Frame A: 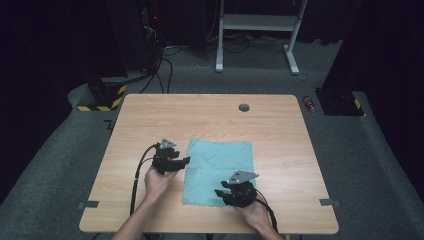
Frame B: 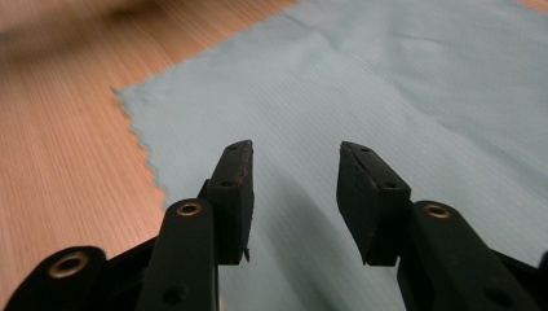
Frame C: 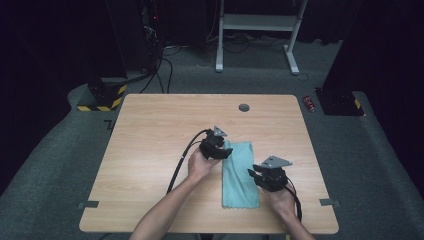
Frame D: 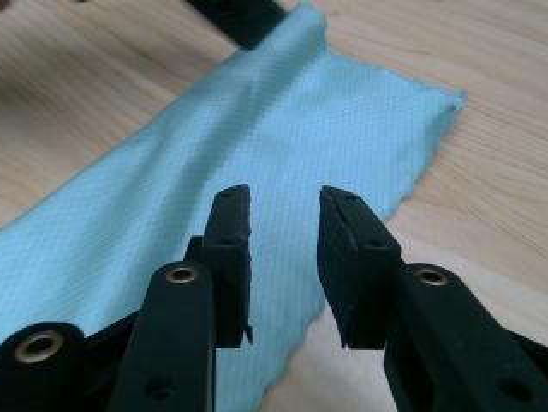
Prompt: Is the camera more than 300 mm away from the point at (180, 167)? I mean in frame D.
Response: no

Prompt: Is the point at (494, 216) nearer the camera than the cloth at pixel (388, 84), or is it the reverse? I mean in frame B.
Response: the point at (494, 216)

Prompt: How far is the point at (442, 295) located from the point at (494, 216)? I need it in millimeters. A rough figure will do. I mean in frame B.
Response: 89 mm

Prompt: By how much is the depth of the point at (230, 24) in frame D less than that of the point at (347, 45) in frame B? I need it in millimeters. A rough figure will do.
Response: 27 mm

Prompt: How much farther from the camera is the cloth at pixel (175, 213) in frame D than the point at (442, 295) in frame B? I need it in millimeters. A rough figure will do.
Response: 108 mm

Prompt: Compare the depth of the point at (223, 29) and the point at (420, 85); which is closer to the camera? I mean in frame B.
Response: the point at (420, 85)

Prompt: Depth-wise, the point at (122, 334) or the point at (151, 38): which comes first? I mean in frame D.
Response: the point at (122, 334)

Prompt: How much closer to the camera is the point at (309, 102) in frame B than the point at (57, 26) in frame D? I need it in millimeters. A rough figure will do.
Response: 72 mm

